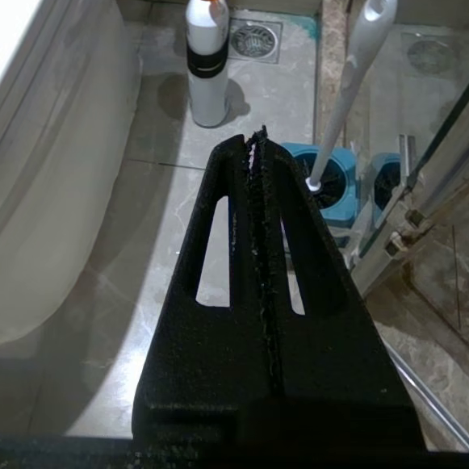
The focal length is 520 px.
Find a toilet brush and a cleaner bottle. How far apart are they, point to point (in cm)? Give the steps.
Toilet brush: at (337, 209), depth ≈ 58.2 cm
Cleaner bottle: at (207, 15), depth ≈ 65.3 cm
Offset across the image ≈ 28.0 cm
Depth offset = 65.3 - 58.2 = 7.1 cm
Straight-line distance = √(offset across the image² + depth offset²) = √(28.0² + 7.1²) = 28.9 cm
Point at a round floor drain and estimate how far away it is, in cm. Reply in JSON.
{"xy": [254, 42], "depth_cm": 92.3}
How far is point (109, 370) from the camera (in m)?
0.674
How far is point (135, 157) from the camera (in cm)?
81.5
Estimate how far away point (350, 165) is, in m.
0.601
